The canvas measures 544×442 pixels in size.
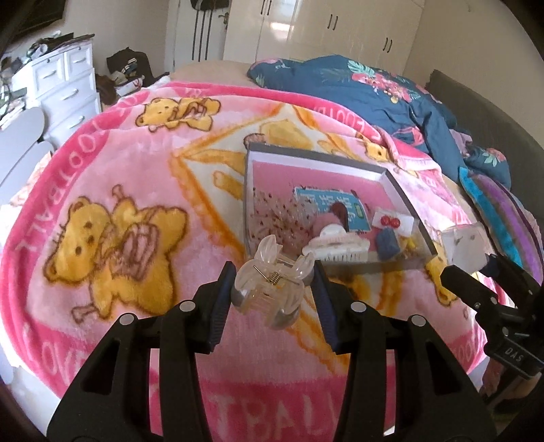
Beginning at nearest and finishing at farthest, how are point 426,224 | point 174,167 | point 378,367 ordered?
point 378,367 → point 174,167 → point 426,224

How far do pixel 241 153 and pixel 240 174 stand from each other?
63 millimetres

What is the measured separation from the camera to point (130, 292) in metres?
0.165

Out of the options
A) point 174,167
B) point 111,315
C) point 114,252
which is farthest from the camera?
point 174,167

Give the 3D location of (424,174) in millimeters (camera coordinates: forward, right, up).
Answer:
(526, 483, 134)

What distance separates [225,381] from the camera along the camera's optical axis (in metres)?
0.141

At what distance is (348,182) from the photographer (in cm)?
39.1

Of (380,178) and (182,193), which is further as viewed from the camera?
(380,178)

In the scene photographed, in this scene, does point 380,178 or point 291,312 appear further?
point 380,178

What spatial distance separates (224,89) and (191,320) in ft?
2.188

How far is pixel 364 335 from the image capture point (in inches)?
2.37

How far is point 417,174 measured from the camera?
51.6 cm

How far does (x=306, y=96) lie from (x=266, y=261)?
0.608 m

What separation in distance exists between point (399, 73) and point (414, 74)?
0.770ft

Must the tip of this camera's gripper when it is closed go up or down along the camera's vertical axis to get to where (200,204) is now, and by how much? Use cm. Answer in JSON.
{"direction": "up", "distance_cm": 5.2}

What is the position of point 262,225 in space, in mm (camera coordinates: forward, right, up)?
(237, -10, -10)

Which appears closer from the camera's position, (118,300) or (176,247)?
(118,300)

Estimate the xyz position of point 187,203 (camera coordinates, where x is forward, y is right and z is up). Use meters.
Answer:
(0.275, -0.117, 0.019)

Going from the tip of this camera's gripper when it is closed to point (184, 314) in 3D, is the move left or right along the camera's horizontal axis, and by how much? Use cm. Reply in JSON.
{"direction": "left", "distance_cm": 3.5}

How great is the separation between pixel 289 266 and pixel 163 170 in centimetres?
29.2

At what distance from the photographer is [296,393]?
0.146 meters

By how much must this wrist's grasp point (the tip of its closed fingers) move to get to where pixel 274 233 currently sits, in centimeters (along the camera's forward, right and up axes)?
(10.8, 0.3, 1.6)

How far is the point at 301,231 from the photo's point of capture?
0.256 metres

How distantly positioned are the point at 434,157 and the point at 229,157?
2.443ft

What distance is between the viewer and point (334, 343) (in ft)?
0.211

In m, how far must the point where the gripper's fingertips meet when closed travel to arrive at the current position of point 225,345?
0.104

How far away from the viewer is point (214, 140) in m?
0.392
